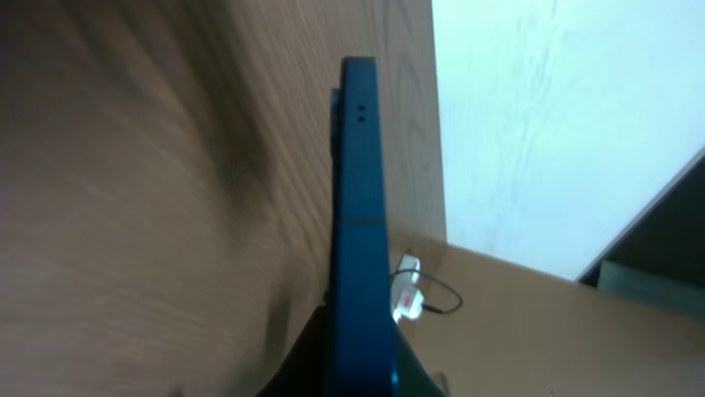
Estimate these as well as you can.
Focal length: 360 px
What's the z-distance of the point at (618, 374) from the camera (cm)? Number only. 84.8
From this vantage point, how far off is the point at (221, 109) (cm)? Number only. 20.2
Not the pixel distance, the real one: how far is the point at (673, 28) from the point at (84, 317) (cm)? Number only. 54.2
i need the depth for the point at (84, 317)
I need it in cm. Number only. 16.5
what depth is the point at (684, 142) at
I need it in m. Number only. 0.474
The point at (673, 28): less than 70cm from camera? yes
